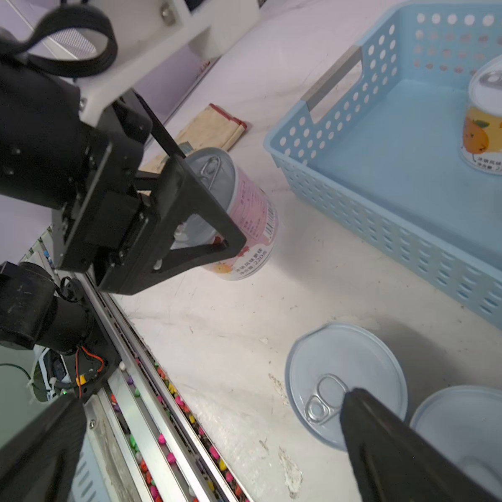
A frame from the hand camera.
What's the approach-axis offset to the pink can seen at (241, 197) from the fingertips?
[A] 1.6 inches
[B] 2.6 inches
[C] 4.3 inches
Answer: C
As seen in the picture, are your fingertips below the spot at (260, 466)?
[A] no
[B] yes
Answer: A
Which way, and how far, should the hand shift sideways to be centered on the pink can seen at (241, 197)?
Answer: right by 0.7 inches
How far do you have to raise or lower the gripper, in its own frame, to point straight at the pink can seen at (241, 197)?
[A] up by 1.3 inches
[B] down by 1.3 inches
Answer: A
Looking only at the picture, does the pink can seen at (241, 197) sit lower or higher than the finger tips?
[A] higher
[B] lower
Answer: A
